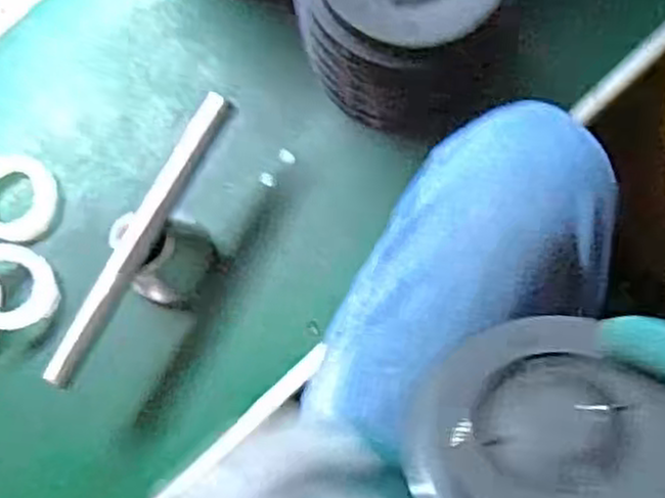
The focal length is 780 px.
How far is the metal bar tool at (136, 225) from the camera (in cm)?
50.3
